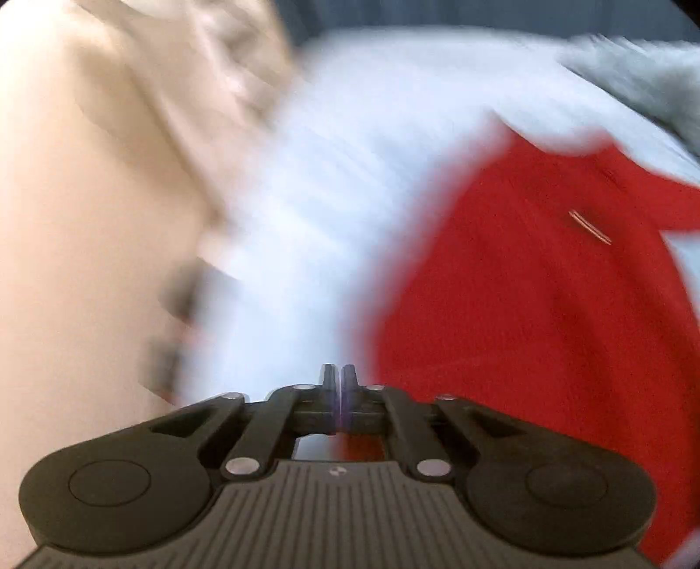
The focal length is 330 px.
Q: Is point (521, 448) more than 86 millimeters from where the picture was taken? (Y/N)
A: N
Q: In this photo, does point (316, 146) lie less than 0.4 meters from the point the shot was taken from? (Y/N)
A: N
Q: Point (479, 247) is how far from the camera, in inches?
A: Approximately 14.7 inches
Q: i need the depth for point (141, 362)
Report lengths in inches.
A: Approximately 27.2 inches
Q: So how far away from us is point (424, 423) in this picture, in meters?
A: Approximately 0.077 meters
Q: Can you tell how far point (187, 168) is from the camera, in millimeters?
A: Approximately 900 millimeters
